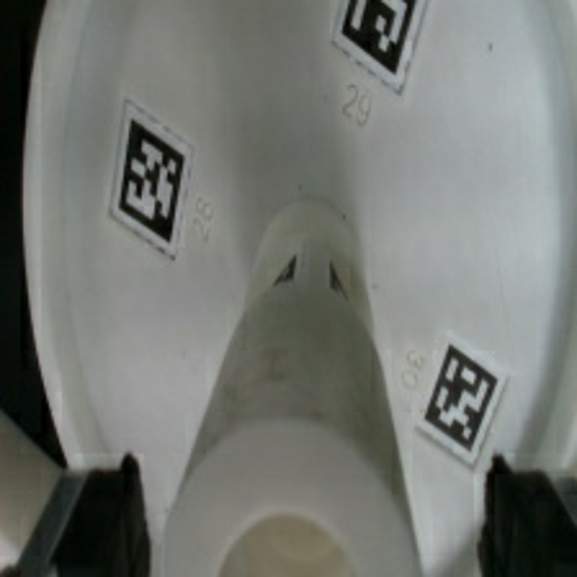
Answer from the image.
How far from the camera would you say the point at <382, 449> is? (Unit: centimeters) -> 6.7
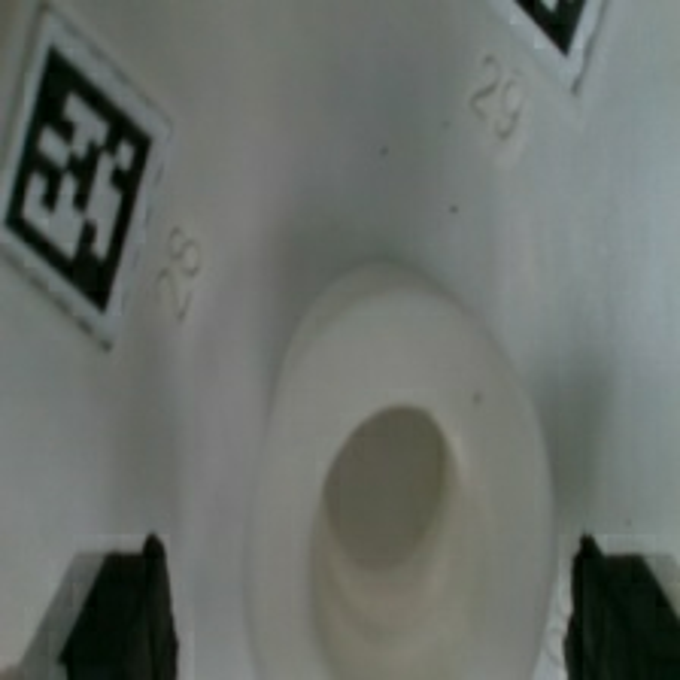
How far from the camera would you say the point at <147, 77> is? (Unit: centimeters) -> 8.6
